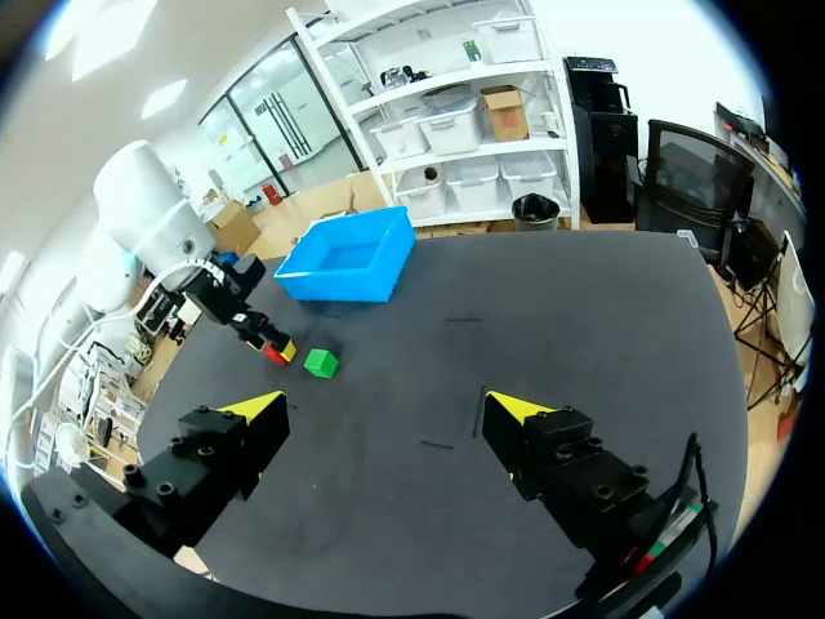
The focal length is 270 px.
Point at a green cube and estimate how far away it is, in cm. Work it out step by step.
Position in the image: (320, 365)
Endpoints: (307, 356), (337, 371)
Apparent span = √((337 - 307)² + (371 - 356)²) = 34 px
Real span ≈ 4.6 cm
Depth = focal length · real span / apparent span = 270 · 4.6 / 34 = 36.5 cm
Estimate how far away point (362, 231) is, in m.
0.529
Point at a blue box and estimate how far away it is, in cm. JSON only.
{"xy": [349, 257], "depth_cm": 54.6}
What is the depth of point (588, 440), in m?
0.062
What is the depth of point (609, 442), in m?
0.172
